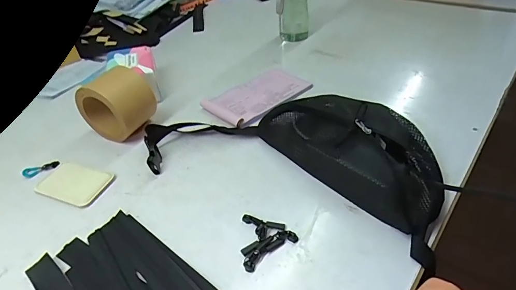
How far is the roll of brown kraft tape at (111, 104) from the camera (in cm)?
59.1
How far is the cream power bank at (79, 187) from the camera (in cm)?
51.8
